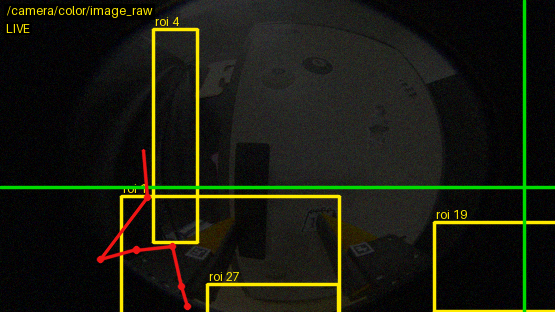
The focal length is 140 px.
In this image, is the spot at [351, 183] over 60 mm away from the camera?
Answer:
Yes
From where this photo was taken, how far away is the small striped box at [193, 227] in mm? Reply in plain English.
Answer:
That's 418 mm.
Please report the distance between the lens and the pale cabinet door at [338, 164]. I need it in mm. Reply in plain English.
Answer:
I'd estimate 140 mm.
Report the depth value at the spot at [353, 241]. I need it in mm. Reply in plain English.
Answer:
Looks like 80 mm.
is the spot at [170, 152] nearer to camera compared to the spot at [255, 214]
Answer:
No
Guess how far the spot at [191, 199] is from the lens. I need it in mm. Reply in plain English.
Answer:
610 mm or so.
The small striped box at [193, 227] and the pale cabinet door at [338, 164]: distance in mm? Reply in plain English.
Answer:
That's roughly 570 mm.
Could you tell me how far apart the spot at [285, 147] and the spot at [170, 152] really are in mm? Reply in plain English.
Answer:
759 mm or so.
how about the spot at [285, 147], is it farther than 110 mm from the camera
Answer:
Yes
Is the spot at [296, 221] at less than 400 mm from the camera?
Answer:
Yes
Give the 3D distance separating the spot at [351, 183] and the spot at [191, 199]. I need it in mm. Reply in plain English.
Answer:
Best guess: 748 mm.
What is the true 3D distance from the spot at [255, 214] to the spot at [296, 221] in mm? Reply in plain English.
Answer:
It's about 54 mm.
